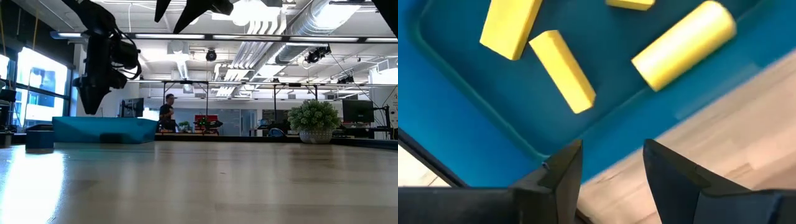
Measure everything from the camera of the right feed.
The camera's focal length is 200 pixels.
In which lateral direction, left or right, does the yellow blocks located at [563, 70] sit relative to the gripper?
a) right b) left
b

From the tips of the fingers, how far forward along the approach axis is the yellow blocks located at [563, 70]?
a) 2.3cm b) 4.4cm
b

